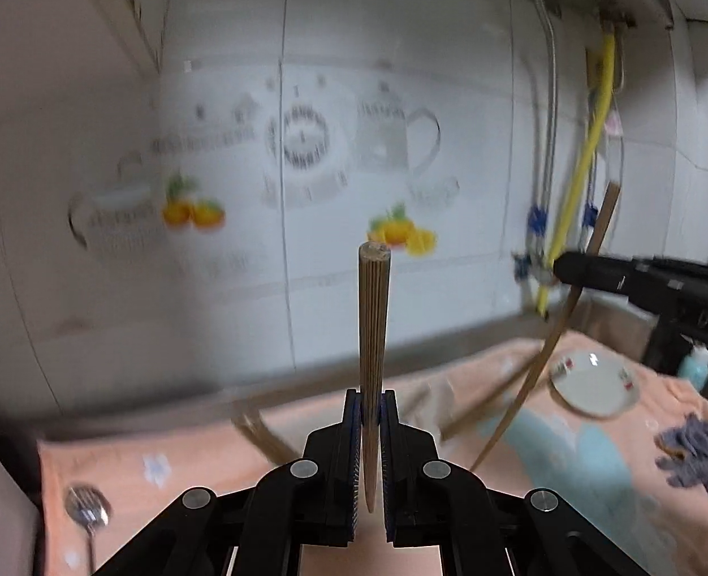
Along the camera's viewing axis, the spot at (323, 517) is 6.4 cm out.
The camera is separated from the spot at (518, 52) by 39.2 cm.
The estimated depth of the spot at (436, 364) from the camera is 48.8 cm.
